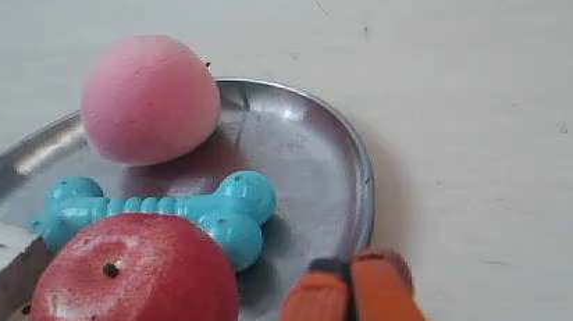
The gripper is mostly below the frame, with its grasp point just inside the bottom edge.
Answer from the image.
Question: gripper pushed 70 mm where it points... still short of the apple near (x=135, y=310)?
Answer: Yes

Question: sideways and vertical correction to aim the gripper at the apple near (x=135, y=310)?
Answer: 75 mm to the left; 74 mm down

